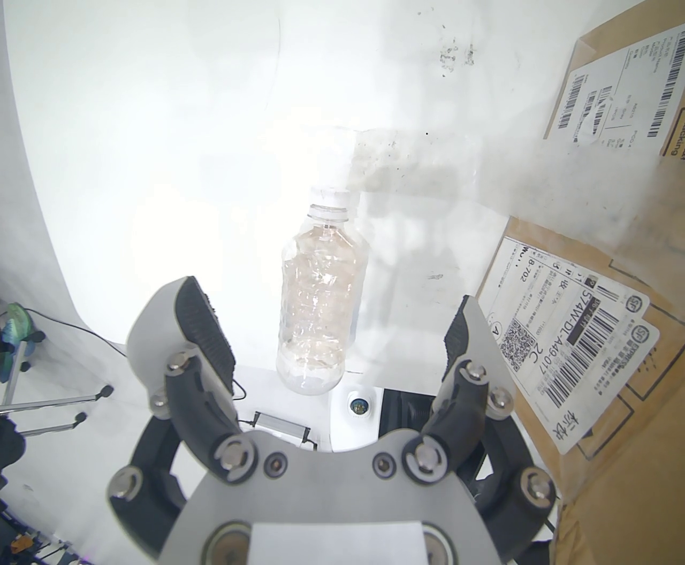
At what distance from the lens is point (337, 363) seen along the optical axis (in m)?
0.230

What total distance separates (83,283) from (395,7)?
416mm

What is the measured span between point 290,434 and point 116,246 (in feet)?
3.922

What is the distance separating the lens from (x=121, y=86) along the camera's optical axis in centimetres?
19.9

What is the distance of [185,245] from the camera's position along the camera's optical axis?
0.839 ft

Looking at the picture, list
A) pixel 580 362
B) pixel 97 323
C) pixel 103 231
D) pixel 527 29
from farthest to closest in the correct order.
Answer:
1. pixel 97 323
2. pixel 103 231
3. pixel 527 29
4. pixel 580 362

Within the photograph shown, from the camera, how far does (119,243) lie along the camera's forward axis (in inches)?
10.43

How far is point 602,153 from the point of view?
0.133 m

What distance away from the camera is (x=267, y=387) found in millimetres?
1181

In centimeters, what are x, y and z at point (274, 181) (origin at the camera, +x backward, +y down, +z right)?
(-21.9, -8.9, -5.0)

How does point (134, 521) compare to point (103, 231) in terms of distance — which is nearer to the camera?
point (134, 521)

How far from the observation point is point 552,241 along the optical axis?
0.164 metres

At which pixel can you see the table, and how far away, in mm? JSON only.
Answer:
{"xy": [161, 133], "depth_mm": 213}

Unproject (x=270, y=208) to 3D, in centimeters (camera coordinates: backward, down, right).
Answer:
(-22.9, -6.8, -5.6)

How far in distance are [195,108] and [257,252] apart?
0.129 meters

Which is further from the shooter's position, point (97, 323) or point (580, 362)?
point (97, 323)

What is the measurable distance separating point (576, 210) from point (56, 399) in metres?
2.425

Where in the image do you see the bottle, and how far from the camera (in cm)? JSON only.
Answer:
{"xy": [319, 300], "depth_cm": 19.9}

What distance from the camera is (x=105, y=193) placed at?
0.796 feet
